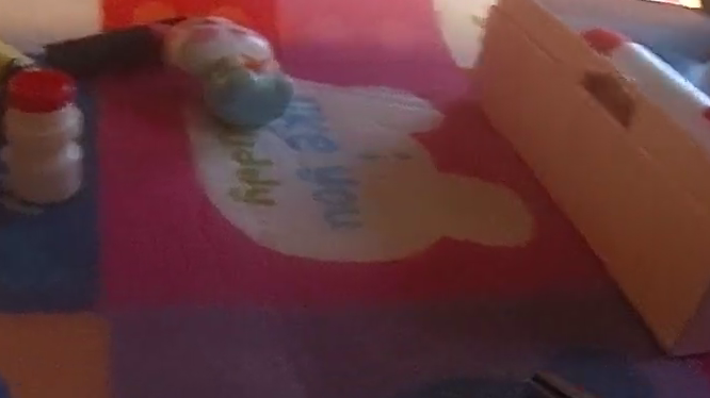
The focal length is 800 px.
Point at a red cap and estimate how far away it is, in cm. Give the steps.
Location: (37, 90)
Edge pixels: (6, 90), (75, 90)
Size in pixels = 75 - 6 = 69 px
Physical size ~ 2.4 cm
Depth = focal length * physical size / size in pixels = 800 * 2.4 / 69 = 27.8 cm
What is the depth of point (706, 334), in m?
0.239
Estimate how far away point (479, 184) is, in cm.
32.7
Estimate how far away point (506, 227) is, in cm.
30.2
